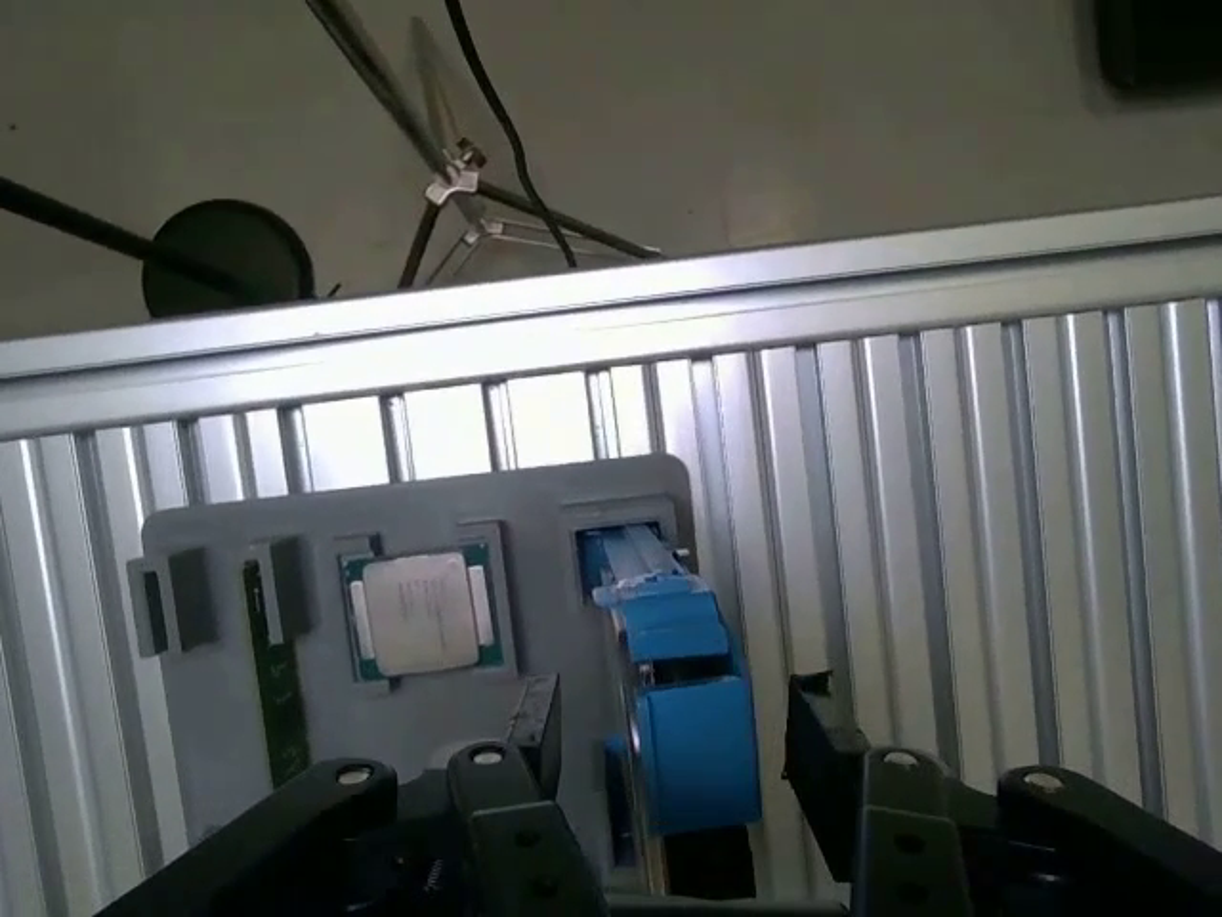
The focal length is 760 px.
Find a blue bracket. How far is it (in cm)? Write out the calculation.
Pixel: (684, 673)
Opposite edges: (627, 688), (741, 657)
Size in the image = sqrt((741 - 627)^2 + (688 - 657)^2) = 118 px
Physical size ≈ 2.3 cm
Distance = focal length * physical size / size in the image = 760 * 2.3 / 118 = 14.8 cm
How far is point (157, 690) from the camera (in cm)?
28.9
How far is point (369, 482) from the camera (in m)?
0.295
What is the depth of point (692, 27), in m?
1.105
